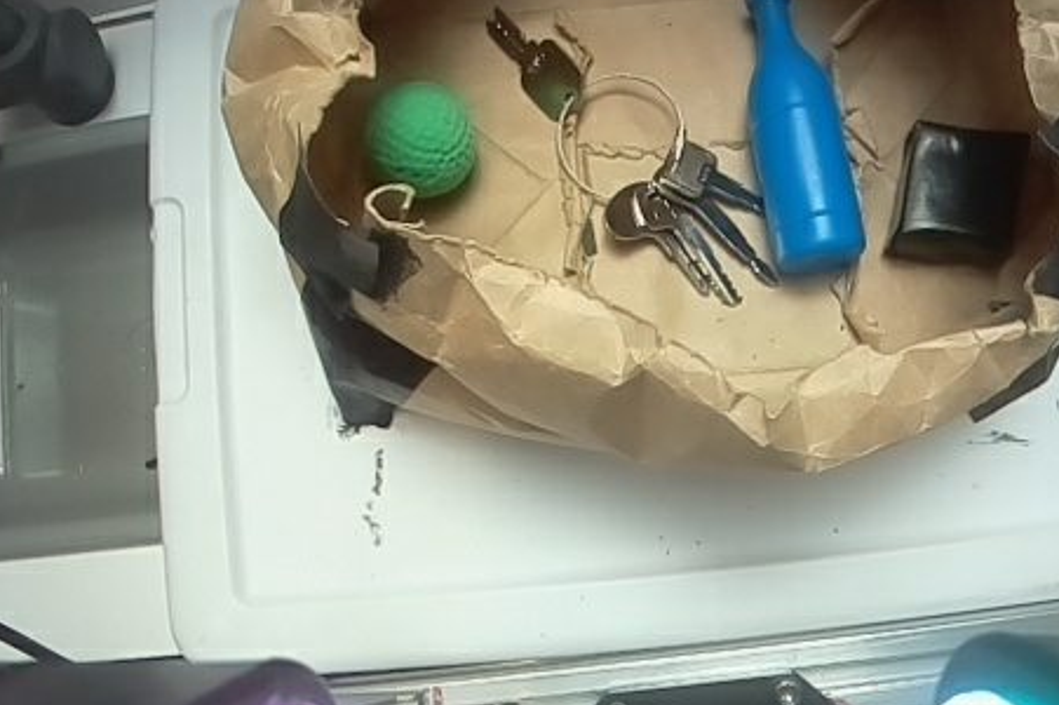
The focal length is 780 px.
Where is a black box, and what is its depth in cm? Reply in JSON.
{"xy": [959, 193], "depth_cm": 27.9}
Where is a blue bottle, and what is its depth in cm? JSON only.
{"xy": [799, 137], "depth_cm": 28.0}
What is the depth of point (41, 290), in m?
0.32
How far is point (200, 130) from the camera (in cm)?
31.3
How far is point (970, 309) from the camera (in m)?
0.30
